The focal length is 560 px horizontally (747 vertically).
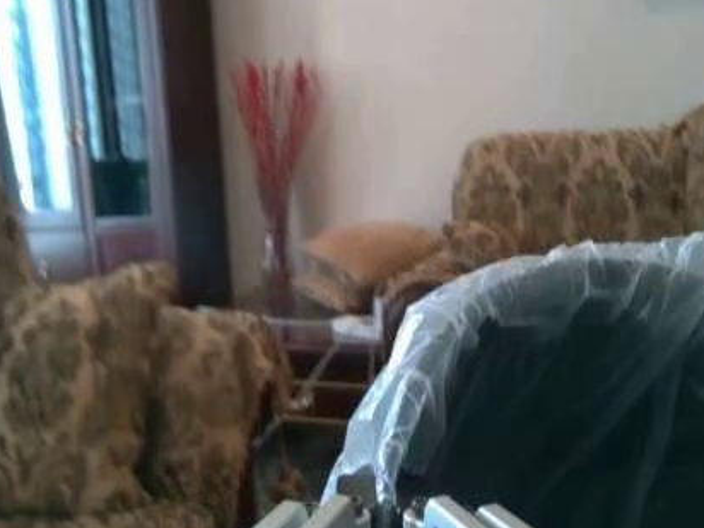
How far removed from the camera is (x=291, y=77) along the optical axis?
2562 millimetres

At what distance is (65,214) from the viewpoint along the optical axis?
2.570 meters

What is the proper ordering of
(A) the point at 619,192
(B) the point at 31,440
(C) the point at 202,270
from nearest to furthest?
(B) the point at 31,440, (A) the point at 619,192, (C) the point at 202,270

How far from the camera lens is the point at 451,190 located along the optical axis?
94.23 inches

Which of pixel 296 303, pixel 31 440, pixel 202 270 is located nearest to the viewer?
pixel 31 440

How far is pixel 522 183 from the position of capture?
2018 mm

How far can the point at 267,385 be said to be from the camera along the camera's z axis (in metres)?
1.169

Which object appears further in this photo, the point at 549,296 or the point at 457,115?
the point at 457,115

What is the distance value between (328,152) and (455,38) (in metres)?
0.665

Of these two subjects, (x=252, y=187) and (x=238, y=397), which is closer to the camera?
(x=238, y=397)

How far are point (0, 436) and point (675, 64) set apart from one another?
233.0 cm

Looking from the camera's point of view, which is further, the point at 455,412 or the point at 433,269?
the point at 433,269

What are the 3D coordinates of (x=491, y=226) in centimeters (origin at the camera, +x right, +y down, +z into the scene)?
(43.7, -8.9, 176.1)

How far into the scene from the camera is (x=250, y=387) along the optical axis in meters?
1.140

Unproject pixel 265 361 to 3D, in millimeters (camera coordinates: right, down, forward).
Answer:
(-186, 156, 1180)

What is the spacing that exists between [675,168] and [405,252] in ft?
3.088

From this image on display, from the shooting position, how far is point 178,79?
2.422 m

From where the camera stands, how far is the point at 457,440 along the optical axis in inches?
9.34

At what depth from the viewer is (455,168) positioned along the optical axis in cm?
239.9

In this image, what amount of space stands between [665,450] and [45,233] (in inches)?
112.34

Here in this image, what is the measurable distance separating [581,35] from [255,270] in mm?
1635

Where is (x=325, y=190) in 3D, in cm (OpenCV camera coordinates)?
(-12.7, -25.5, 259.0)

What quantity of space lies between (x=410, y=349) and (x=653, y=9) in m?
2.332
